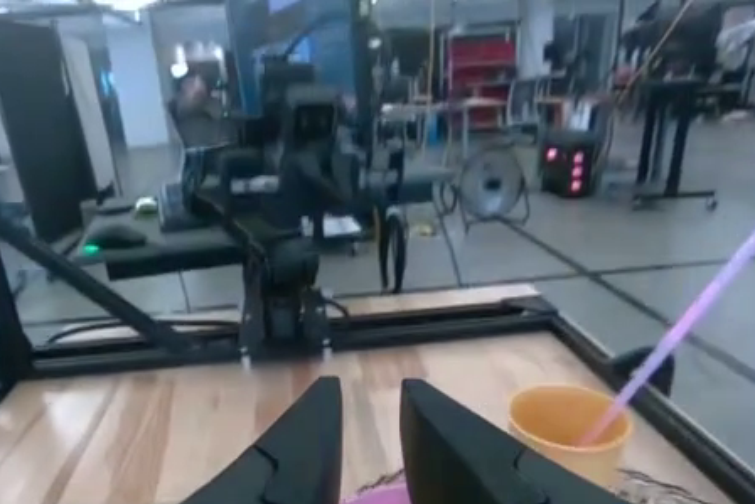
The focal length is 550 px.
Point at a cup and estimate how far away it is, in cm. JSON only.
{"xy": [556, 412], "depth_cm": 41.1}
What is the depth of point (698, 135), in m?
5.497
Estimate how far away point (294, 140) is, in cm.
52.4
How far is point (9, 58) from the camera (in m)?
3.318
